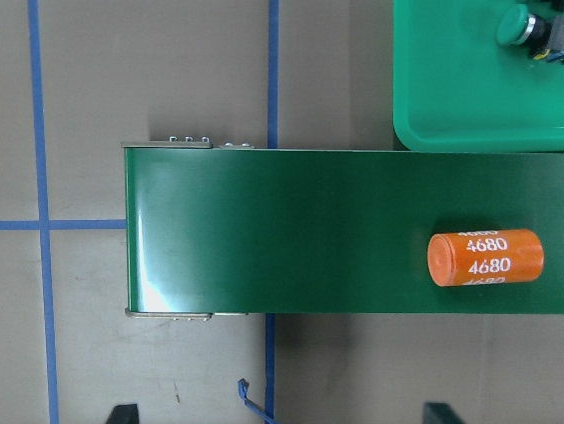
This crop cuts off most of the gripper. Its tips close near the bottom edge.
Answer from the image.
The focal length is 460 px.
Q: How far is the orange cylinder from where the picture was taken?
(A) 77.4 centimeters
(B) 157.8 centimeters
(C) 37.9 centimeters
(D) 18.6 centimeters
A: C
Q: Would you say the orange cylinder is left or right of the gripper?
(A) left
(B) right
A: B
